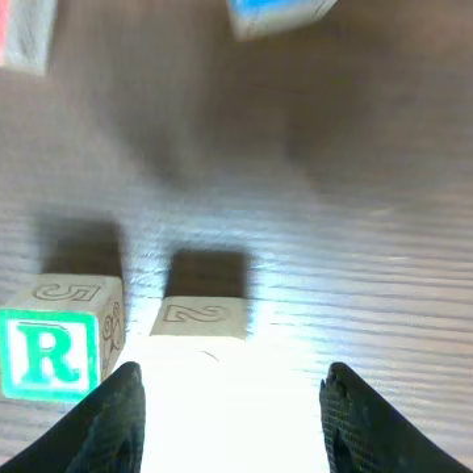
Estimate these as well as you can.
> is it lined up with the blue-edged cube at 61,319 within 3.4 centimeters or not
nope
> Tell me how much farther the gripper must advance to line up with the blue-edged cube at 61,319.
Roughly 2.7 centimeters.
